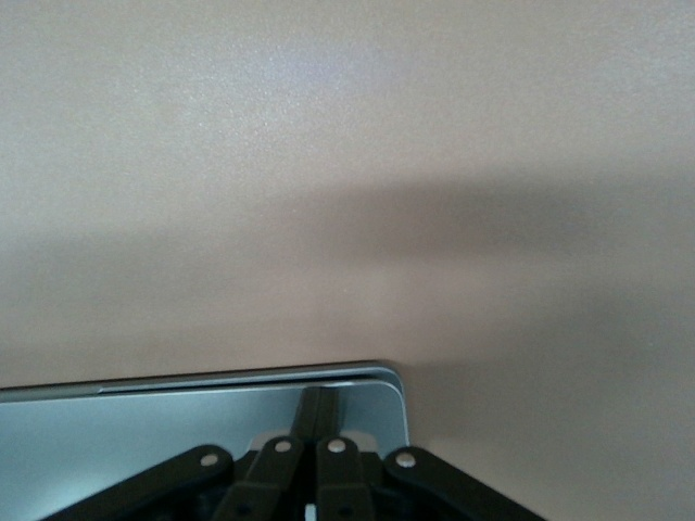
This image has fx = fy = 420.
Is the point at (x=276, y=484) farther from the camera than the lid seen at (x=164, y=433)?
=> no
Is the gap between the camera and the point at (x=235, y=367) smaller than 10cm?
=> no
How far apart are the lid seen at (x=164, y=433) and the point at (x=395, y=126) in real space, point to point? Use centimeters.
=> ~15.6cm
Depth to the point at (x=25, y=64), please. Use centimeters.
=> Roughly 15.4cm from the viewpoint.
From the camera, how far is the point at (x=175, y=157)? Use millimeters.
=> Close to 158mm.
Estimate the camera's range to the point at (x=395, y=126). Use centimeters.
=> Depth: 15.1cm.
